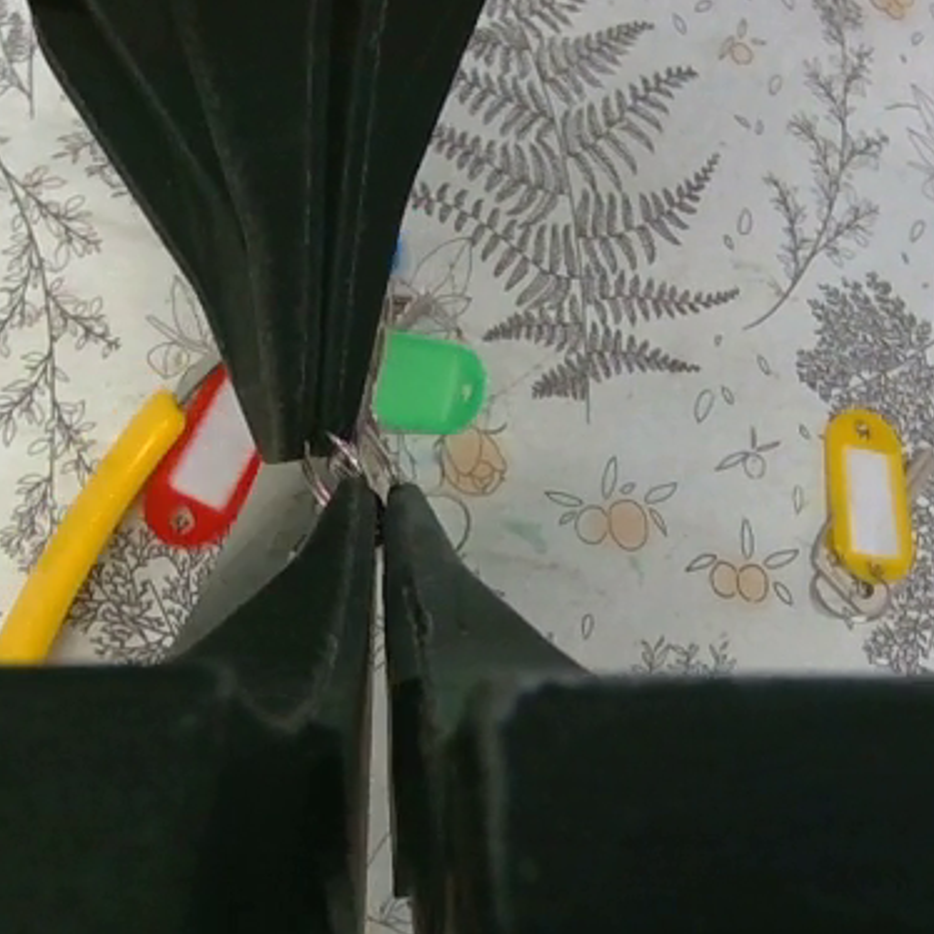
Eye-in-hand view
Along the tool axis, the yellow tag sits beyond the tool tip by 6.6 cm.
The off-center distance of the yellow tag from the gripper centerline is 13.0 cm to the right.
